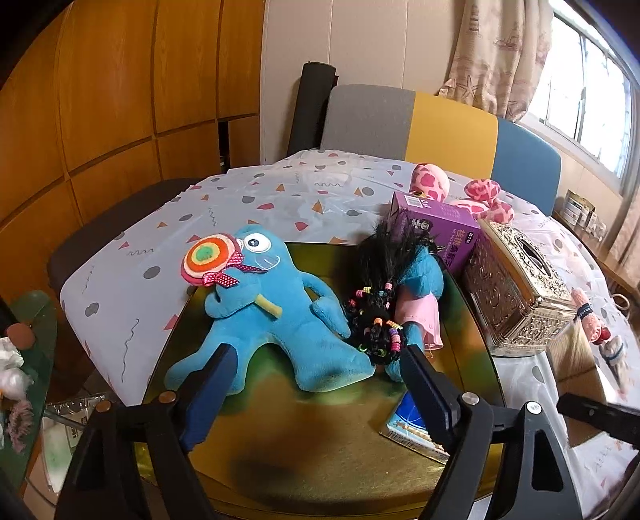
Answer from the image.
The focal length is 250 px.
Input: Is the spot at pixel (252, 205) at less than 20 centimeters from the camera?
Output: Nope
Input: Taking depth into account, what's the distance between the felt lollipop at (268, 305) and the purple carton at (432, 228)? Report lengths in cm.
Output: Approximately 21.5 centimeters.
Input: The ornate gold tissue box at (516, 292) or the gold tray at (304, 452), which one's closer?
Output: The gold tray is in front.
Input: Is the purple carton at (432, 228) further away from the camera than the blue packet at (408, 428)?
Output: Yep
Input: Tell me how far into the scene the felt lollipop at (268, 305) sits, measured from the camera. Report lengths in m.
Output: It's roughly 0.191 meters from the lens.
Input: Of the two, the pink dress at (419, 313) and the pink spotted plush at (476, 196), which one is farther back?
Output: That would be the pink spotted plush.
